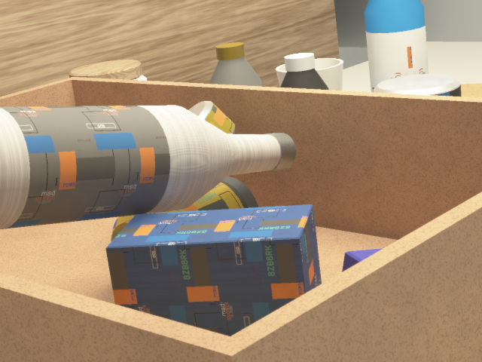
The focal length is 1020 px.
What's the depth to the bottle at (119, 161)? Report lengths in cm. Roughly is fine. Return JSON.
Answer: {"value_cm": 66}
what depth is the box at (215, 264) at
Report lengths in cm. Roughly is fine. Return JSON.
Answer: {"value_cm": 63}
Please determine how far apart the spot at (8, 169) and the spot at (348, 222) are. Report lengths in cm. Roughly is fine. Return JSON.
Answer: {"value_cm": 34}
Which is farther away in this picture, the spot at (8, 169) or the spot at (96, 284)? Return JSON.
Answer: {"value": "spot at (96, 284)"}
Please report the distance between the lens and the spot at (116, 228). Report lengths in cm. Roughly is fine. Return JSON.
Answer: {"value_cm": 77}
